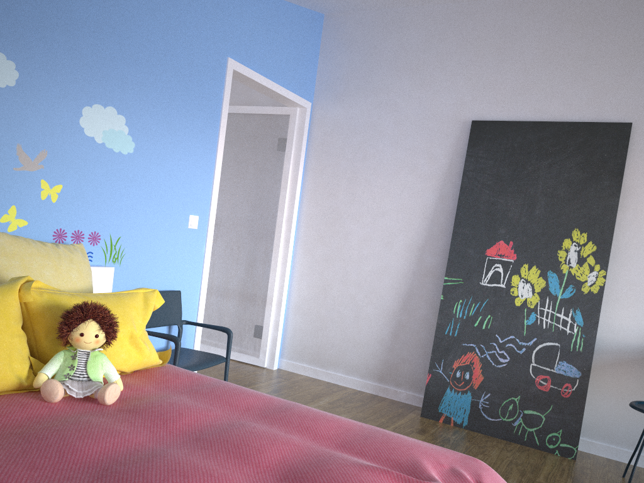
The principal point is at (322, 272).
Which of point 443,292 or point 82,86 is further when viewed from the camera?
point 443,292

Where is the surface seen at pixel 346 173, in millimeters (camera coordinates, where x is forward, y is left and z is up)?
(4245, -189, 754)

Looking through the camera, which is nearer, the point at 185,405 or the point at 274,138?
the point at 185,405

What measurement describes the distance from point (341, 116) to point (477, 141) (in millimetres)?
1096

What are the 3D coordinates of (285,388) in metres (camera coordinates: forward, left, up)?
(3.97, 0.26, -0.83)

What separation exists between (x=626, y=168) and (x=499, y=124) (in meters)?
0.82

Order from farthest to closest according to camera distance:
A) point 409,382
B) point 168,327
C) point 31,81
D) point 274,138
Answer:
point 274,138 → point 409,382 → point 168,327 → point 31,81

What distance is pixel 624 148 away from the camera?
3309 mm

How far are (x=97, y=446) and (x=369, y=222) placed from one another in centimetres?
296

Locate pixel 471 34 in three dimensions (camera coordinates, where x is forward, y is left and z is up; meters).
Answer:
(3.80, -1.02, 1.62)

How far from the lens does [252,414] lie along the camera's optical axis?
6.34 feet

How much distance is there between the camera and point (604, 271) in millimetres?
3289

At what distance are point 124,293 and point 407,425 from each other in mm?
2005

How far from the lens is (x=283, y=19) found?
3902mm

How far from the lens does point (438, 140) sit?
3.90 m

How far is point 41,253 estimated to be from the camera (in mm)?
2224

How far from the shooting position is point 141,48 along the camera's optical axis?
288 centimetres

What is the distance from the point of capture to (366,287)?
4.16 metres

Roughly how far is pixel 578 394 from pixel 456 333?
80 centimetres

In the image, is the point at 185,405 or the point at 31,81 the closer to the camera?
the point at 185,405

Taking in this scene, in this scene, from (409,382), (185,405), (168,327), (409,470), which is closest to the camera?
(409,470)

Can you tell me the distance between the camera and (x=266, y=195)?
4453 millimetres

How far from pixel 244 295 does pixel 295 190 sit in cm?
95
